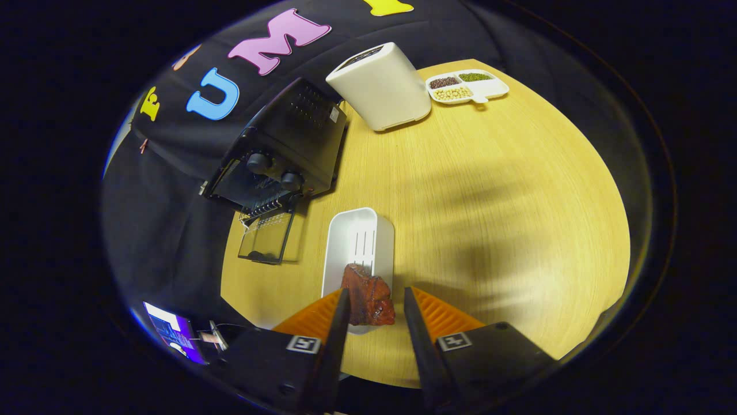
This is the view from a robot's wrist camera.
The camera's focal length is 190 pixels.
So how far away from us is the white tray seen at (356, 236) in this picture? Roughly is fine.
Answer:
24 centimetres
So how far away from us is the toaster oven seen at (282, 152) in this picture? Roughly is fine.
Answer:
23 centimetres
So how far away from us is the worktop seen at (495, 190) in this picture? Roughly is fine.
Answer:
18 centimetres
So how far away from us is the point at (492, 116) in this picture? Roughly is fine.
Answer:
20 centimetres
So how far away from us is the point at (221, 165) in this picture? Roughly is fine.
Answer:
22 centimetres
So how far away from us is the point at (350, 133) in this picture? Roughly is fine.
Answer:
38 centimetres
